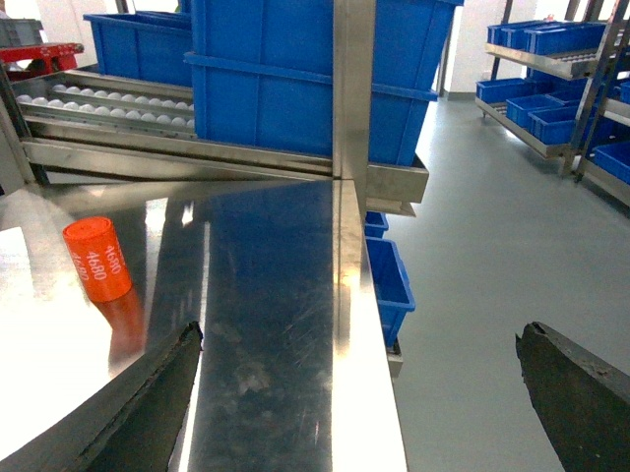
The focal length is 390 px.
How far must the fingertips go to be at the capacitor at pixel (98, 259)? [cm] A rough figure will do. Spell it out. Answer: Thirty-nine centimetres
